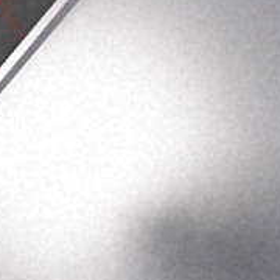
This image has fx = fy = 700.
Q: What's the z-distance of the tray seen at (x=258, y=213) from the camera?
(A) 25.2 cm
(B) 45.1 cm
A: A
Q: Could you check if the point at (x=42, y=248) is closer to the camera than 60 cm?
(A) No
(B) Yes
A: B
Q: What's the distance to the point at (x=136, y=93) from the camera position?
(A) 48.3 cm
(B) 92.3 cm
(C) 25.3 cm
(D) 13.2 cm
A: C
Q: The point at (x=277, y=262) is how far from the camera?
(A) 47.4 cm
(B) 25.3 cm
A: B
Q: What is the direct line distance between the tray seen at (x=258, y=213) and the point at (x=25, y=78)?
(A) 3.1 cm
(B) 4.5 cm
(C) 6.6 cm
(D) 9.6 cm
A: D
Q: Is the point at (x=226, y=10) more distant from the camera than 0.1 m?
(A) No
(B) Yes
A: B
